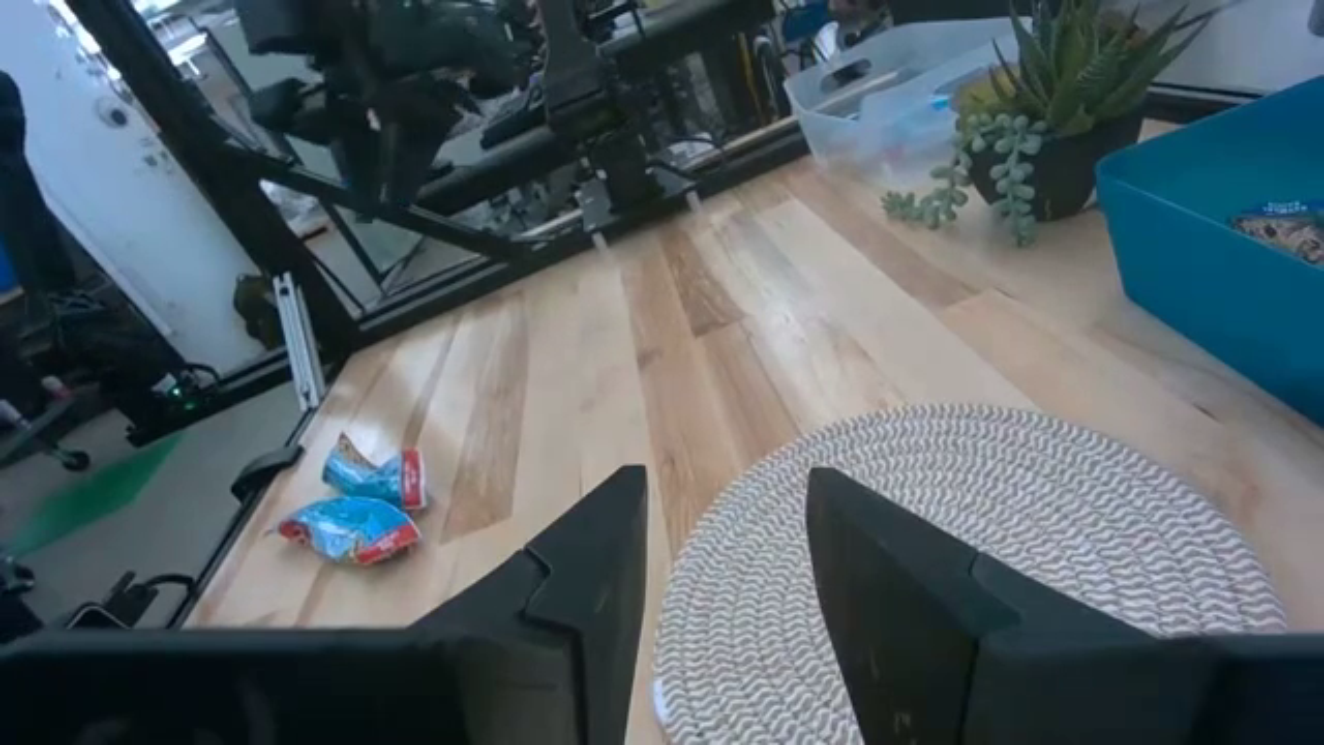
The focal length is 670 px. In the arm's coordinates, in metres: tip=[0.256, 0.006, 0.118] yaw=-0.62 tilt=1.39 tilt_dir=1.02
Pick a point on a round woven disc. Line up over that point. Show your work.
Round woven disc: at (1018, 479)
Going straight down, the gripper lands: below the image
Gap right in the image ≈ 0.085 m
Gap up in the image ≈ 0.113 m
Image right, in the arm's axes = (cos(yaw), sin(yaw)) = (cos(-0.62), sin(-0.62)) = (0.814, -0.581)
Image up, in the arm's axes = (-sin(yaw), cos(yaw)) = (0.581, 0.814)
Move = gap right * image right + gap up * image up = 0.085 * (0.814, -0.581) + 0.113 * (0.581, 0.814) = (0.135, 0.043) m
Target = tip + move = (0.256, 0.006) + (0.135, 0.043) = (0.391, 0.049) m
Distance to move = sqrt(0.135^2 + 0.043^2) = 0.142 m
Lined up to begin with (within 0.02 m)? 0.142 >= 0.02, so no
